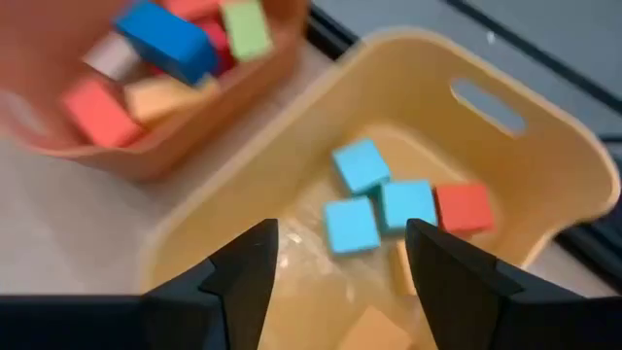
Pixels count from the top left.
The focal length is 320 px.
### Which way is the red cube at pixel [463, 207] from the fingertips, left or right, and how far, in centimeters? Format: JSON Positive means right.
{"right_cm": 7.9}

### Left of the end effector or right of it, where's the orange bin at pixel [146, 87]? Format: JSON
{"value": "left"}

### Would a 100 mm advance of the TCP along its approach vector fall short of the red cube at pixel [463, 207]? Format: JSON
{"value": false}

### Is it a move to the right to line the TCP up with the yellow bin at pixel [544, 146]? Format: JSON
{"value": true}

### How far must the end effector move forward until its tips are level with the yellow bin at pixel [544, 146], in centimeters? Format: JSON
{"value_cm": 6.5}

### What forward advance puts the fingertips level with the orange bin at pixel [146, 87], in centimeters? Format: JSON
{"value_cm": 13.6}

